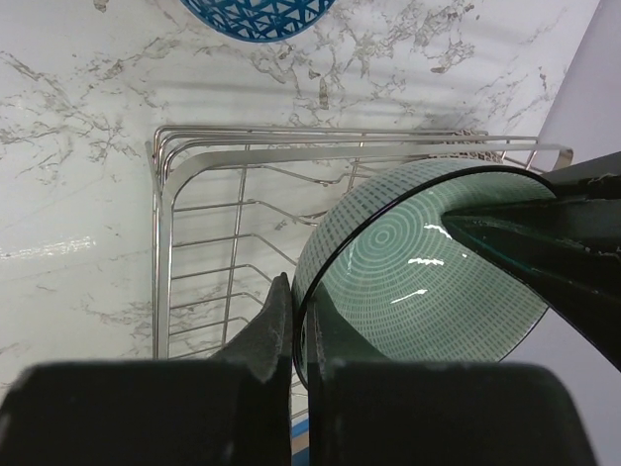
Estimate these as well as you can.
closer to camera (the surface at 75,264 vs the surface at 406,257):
the surface at 406,257
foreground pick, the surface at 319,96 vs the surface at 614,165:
the surface at 614,165
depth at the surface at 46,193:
9.4 inches
